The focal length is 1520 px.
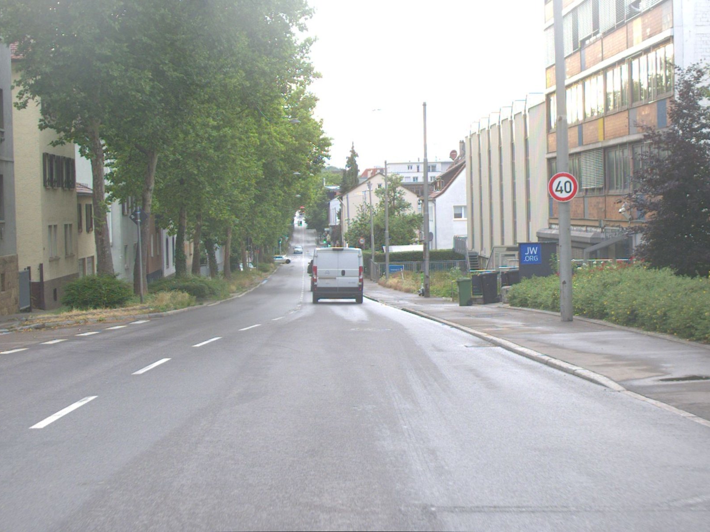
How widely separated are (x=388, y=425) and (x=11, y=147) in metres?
41.0

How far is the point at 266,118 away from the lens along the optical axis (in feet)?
236

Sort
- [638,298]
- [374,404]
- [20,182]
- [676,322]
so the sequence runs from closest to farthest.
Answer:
1. [374,404]
2. [676,322]
3. [638,298]
4. [20,182]

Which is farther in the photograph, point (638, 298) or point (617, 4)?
point (617, 4)

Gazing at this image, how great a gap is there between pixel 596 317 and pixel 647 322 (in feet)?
11.4

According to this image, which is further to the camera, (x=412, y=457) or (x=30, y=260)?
(x=30, y=260)

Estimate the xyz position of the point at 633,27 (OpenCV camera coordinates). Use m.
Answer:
(11.07, -9.40, 60.44)

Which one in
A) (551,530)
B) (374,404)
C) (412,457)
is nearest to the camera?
(551,530)

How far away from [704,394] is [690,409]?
1.40 meters

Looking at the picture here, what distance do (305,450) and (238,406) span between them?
3358 millimetres

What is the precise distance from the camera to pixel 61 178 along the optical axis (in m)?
62.7

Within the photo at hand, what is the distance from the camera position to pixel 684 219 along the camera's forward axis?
3595cm

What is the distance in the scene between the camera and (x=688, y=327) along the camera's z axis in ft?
80.5

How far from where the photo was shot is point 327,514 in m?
8.55

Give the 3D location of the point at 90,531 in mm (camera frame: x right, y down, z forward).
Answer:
(-1415, 1412, 8118)

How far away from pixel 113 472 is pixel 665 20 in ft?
155

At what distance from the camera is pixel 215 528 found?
8229 mm

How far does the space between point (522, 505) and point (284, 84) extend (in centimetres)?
5532

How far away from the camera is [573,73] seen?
246ft

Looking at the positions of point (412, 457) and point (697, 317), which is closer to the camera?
point (412, 457)

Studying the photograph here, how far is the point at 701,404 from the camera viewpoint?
48.2ft

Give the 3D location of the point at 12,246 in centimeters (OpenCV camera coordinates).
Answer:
(-1164, -65, 5154)

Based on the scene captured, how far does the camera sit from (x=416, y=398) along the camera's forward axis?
1545cm
